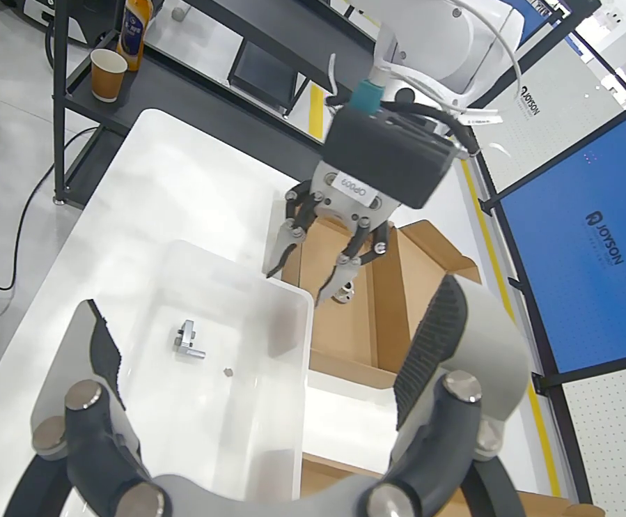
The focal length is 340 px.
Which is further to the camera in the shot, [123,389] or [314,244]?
[314,244]

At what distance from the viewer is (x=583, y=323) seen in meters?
1.651

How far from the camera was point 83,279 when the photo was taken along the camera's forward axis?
36.5 cm

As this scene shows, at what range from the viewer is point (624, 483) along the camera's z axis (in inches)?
51.30

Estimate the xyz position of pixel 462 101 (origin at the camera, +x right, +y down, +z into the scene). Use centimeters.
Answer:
(12.0, -12.1, 27.2)

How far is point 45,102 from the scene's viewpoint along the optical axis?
3.261 feet

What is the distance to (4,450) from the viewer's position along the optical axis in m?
0.266

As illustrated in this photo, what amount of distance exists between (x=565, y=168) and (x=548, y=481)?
158.5 cm

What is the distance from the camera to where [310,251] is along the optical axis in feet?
1.899

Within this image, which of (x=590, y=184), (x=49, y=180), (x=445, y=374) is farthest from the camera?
(x=590, y=184)

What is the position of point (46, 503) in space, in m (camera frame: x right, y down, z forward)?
(-0.057, 0.053, 0.064)

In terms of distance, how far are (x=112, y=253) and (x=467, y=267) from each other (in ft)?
2.225

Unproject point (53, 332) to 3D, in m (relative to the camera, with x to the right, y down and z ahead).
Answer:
(-0.271, 0.080, 0.327)

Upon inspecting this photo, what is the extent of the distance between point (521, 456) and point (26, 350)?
1.787 metres

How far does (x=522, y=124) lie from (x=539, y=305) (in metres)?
1.167

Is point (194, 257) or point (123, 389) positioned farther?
point (194, 257)

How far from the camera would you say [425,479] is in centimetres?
6.4

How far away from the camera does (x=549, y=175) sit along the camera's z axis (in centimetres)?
198.0

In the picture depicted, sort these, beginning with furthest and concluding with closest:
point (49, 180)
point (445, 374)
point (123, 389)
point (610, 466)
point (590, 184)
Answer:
point (590, 184) → point (610, 466) → point (49, 180) → point (123, 389) → point (445, 374)

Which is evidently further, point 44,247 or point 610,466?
point 610,466

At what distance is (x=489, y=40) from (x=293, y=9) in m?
0.505

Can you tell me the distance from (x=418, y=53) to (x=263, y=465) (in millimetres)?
421

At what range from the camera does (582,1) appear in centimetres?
60.1
